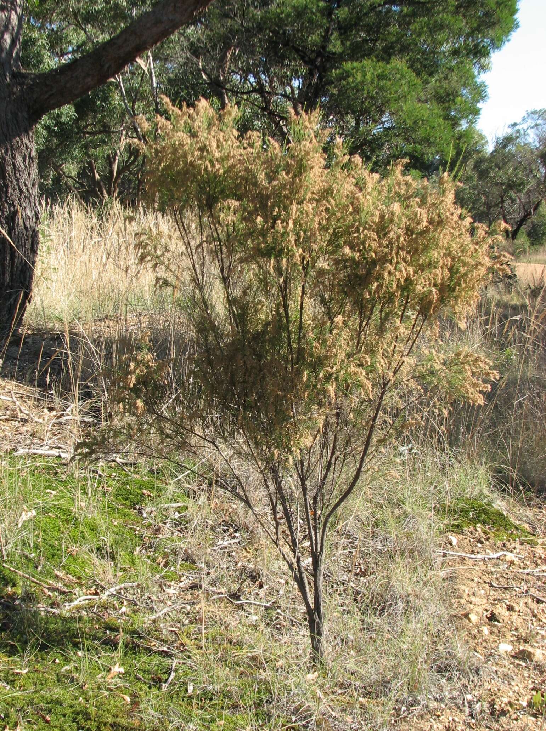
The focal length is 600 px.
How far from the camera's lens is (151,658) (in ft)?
8.62

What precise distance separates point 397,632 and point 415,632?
0.36 feet

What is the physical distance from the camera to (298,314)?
7.95 ft

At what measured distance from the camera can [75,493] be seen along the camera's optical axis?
3.56m

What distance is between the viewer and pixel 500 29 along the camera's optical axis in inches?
532

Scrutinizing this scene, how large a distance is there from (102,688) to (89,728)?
0.22 m

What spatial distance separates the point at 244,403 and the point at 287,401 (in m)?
0.21

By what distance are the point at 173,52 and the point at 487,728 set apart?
15.2m

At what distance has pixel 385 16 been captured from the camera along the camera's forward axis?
13.7m

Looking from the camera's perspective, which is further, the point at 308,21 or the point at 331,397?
the point at 308,21

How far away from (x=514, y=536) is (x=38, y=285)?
4752 mm

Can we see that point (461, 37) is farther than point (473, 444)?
Yes

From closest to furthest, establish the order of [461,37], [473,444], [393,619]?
[393,619] → [473,444] → [461,37]

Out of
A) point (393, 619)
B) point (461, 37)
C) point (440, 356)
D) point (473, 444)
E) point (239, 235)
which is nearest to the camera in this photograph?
point (239, 235)

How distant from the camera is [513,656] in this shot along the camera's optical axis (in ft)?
9.99

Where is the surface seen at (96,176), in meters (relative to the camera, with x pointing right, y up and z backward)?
(-4.78, 5.12, -16.33)

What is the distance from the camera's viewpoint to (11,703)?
2.21m

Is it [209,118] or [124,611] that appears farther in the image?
[124,611]

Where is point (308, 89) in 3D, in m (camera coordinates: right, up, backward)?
(0.85, 6.65, -14.46)

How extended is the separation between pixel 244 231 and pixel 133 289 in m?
4.60

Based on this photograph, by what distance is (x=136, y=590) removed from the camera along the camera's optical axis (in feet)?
9.98

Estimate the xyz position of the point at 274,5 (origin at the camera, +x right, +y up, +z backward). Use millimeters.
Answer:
(25, 8358, -13953)

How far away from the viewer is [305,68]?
14977mm
